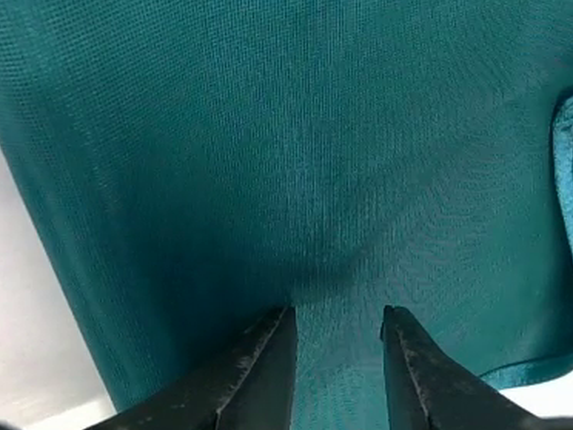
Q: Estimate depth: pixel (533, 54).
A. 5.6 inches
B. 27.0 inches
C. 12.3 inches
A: A.
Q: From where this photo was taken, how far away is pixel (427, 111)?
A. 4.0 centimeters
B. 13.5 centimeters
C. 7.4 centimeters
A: B.
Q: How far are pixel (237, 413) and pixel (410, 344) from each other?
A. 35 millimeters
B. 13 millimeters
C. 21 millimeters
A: A.
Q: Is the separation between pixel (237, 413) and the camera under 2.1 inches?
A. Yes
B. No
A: B.
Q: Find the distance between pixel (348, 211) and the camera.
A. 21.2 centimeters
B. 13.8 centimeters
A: B.
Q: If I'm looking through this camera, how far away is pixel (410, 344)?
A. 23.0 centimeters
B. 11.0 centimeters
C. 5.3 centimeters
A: B.
